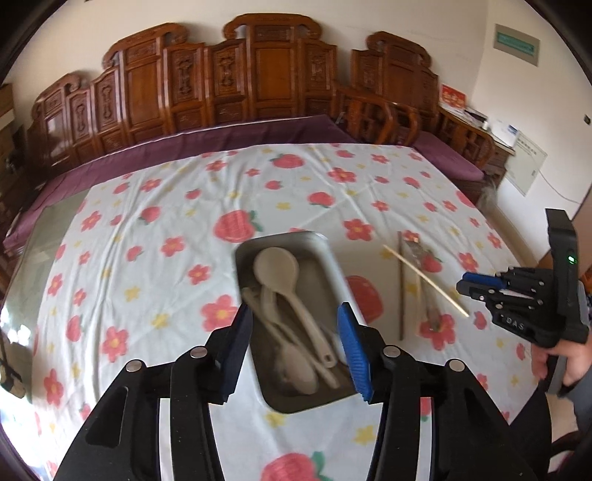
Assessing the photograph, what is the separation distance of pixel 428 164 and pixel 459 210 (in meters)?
0.24

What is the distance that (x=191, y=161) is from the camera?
20.64 inches

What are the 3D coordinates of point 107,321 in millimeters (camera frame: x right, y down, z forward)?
(-284, 105, 243)

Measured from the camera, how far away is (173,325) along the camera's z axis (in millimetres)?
259

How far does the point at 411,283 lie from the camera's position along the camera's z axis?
32.3cm

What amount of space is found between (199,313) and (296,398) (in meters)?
0.16

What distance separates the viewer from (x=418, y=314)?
0.29 metres

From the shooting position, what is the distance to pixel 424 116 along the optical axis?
119.4 centimetres

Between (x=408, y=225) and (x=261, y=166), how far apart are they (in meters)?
0.36

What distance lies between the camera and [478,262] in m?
0.36

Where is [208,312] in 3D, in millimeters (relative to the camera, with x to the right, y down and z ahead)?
(-115, 80, 276)

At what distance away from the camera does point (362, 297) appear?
30.6 cm

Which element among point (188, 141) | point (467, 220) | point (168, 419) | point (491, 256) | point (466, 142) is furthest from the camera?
point (466, 142)

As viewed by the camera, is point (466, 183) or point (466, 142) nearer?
point (466, 183)

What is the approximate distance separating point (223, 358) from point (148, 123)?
1.33 metres

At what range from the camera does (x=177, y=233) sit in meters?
0.36

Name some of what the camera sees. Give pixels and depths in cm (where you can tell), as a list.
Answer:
- clear packet (433,312)
- tray (335,266): 27.6 cm
- spoon handles (314,333): 24.6 cm

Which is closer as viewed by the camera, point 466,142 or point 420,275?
point 420,275
